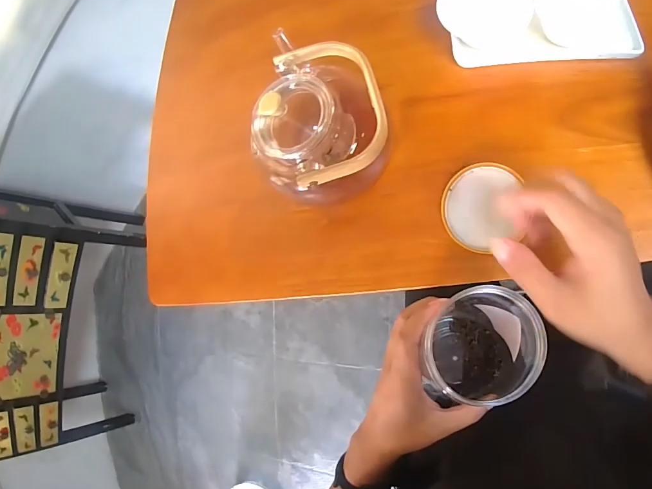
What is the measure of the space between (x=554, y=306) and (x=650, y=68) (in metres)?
0.306

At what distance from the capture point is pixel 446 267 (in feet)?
1.169

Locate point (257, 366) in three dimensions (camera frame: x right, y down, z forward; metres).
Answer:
(-0.246, 0.412, 1.302)

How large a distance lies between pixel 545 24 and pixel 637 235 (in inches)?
9.02

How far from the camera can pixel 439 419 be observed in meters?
0.290

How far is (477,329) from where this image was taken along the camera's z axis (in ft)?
1.172

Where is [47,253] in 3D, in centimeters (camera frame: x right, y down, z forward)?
(-89.2, 2.9, 102.1)

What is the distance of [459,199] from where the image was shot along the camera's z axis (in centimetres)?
35.4

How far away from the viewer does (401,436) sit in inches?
11.78

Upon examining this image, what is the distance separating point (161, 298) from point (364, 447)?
34.3cm

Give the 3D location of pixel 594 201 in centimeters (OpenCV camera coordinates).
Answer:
(15.1, -2.5, 18.7)

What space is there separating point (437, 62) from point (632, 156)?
224mm

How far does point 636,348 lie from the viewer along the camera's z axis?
186 mm

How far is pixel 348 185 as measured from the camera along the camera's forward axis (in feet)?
1.313

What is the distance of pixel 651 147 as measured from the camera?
0.276 meters

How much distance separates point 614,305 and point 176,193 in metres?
0.498

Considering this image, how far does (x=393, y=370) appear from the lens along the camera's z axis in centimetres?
29.8
